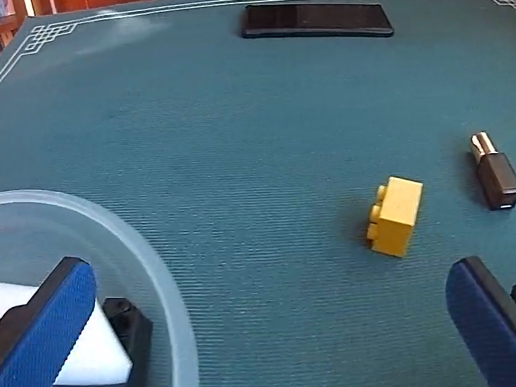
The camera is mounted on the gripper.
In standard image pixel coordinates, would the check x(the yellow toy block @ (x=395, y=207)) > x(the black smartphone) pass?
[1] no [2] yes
2
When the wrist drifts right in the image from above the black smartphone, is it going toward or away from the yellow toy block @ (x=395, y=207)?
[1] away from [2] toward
2
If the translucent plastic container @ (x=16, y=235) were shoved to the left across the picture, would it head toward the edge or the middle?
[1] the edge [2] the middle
1
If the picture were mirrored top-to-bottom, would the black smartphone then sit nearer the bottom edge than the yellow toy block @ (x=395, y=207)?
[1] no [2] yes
2
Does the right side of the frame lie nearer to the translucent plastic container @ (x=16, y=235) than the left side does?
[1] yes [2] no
2
